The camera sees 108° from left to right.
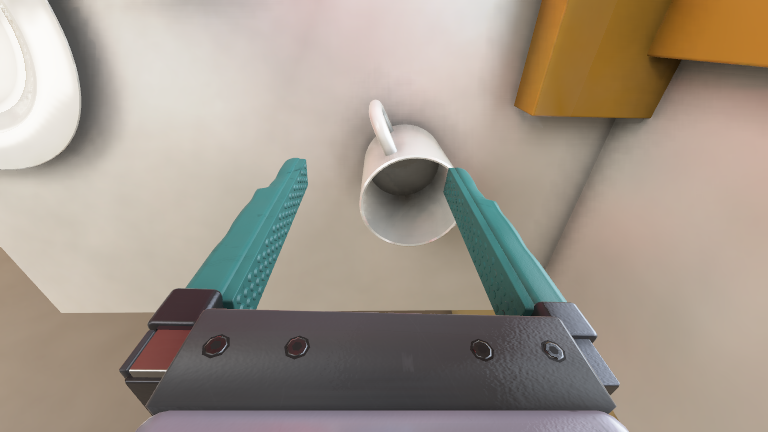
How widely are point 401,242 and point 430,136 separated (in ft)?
0.359

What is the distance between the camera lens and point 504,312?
0.093m

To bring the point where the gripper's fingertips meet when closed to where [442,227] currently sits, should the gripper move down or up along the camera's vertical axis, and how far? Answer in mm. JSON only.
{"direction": "down", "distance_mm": 34}

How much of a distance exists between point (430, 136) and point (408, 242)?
4.24 inches

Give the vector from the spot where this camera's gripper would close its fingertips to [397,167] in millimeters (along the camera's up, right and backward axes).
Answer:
(31, 19, -150)

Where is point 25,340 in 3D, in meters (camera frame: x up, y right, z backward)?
(-0.361, -1.039, -0.822)

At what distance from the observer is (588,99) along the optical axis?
25.1 cm

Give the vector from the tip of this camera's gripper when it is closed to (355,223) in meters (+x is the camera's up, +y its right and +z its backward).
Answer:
(-0.033, -0.033, -0.197)

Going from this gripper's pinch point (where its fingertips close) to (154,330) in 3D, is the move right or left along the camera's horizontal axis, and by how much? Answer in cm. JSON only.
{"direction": "left", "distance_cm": 4.9}

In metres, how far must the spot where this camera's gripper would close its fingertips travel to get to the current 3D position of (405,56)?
0.159

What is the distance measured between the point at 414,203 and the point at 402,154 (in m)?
0.106

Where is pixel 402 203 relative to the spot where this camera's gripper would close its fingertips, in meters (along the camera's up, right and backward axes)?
(-0.009, 0.025, -0.156)

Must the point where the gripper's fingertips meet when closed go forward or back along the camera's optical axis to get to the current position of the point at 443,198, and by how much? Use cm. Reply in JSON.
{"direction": "forward", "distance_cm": 11.9}

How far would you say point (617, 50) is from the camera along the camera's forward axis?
230 mm

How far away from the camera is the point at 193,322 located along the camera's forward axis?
6.6 cm

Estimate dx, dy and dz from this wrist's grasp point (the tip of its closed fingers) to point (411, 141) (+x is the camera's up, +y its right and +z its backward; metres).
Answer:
(0.041, 0.027, -0.077)

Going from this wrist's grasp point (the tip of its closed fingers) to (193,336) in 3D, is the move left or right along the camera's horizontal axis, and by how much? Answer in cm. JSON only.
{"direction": "left", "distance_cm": 3.3}

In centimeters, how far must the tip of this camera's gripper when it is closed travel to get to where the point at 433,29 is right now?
17.3

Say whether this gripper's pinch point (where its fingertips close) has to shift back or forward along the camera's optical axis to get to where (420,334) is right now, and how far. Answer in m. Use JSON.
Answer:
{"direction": "back", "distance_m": 0.107}

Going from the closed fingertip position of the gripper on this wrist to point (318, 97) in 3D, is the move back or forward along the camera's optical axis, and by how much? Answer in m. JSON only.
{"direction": "forward", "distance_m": 0.113}
